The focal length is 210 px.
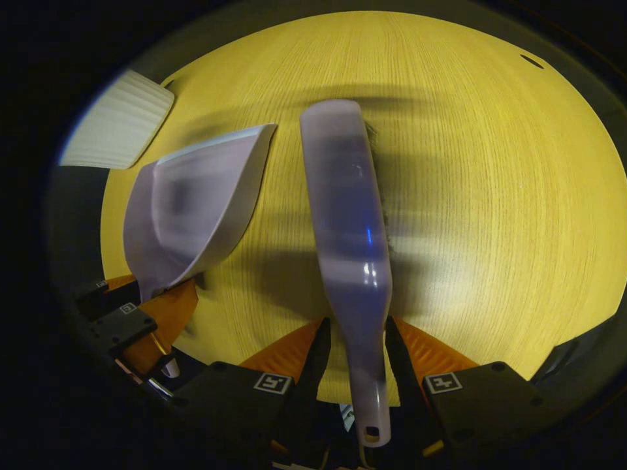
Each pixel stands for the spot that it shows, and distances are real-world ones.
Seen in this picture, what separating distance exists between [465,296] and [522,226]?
0.083 m

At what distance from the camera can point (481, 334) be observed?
4.65 inches

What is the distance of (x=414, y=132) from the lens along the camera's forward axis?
0.128 metres

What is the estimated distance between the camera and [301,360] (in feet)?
0.290

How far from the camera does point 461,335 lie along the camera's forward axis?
0.124 meters

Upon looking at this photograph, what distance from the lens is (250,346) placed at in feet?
0.590

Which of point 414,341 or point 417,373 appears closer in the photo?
point 417,373

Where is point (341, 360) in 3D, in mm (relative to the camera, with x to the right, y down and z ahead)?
(19, 124, 152)

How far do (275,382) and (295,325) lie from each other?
10.0cm

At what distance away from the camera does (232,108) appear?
0.175m

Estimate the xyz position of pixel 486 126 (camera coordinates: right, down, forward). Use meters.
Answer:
(0.137, -0.107, 0.106)

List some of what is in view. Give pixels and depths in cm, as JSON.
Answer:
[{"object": "dustpan", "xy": [195, 202], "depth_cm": 18.7}]

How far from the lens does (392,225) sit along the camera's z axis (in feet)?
0.452

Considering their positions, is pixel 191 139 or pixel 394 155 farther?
pixel 191 139

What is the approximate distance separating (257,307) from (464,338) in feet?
0.607

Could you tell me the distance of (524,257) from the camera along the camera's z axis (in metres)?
0.104

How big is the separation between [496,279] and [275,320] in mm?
191

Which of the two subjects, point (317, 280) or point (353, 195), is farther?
point (317, 280)
